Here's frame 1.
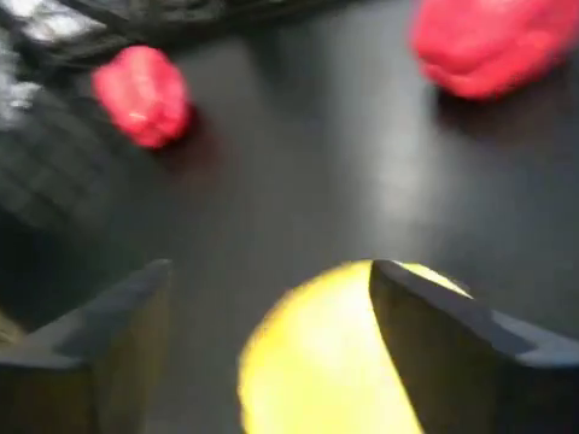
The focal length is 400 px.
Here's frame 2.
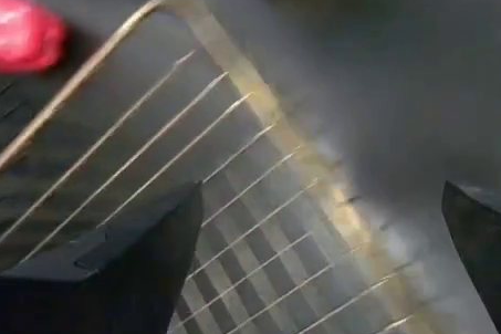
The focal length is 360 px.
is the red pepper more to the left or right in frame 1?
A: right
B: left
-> A
